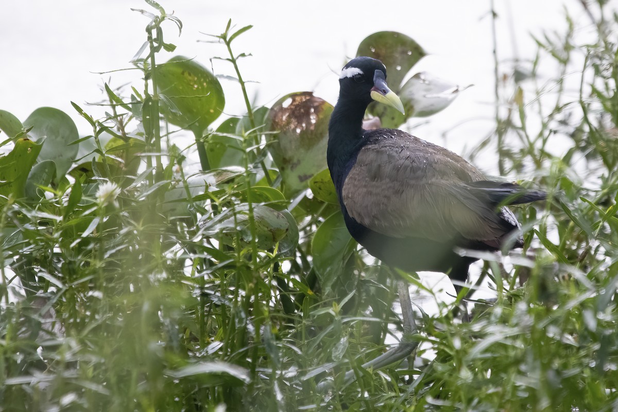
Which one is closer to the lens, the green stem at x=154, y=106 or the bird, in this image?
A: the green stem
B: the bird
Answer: A
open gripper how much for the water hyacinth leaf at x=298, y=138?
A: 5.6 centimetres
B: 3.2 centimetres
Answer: A
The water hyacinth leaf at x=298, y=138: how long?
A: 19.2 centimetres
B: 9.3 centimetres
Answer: B
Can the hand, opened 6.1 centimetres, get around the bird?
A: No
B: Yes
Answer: A
